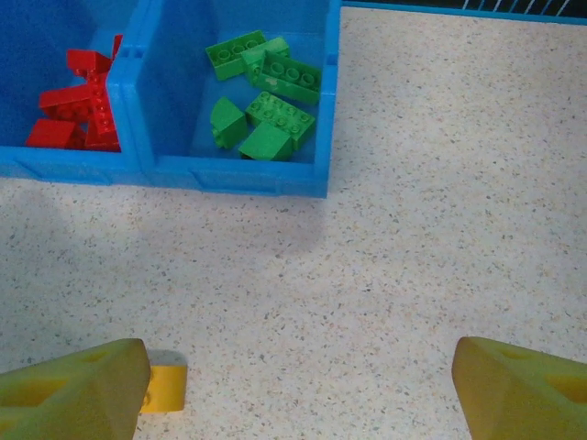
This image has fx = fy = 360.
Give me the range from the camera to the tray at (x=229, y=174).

11.4 inches

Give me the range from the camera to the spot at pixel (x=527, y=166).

13.4 inches

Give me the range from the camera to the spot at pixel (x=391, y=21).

16.7 inches

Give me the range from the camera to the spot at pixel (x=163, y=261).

12.5 inches

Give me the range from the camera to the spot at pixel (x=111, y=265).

12.5 inches

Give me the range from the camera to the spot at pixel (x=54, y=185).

13.9 inches

